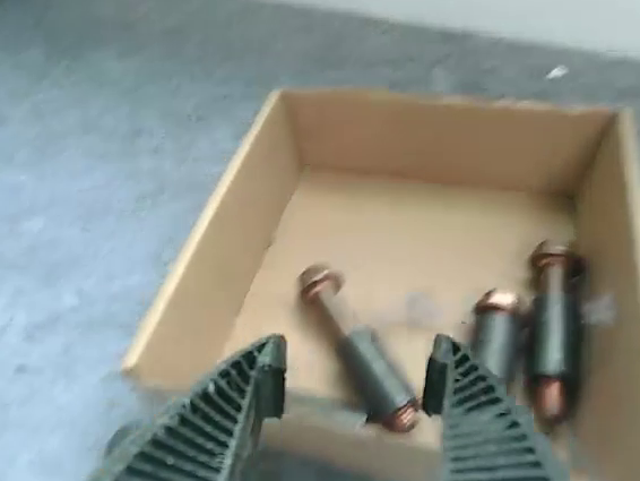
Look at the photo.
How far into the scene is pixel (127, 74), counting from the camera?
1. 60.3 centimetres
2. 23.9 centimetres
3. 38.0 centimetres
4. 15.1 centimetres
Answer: 3
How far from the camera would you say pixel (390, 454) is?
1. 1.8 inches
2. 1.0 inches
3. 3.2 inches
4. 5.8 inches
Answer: 4
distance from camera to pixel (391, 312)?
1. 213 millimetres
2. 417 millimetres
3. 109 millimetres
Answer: 1
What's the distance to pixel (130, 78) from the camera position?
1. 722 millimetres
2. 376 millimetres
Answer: 2
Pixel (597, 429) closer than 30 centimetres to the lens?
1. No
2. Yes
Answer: 2
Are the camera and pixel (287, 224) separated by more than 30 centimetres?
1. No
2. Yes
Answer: 1
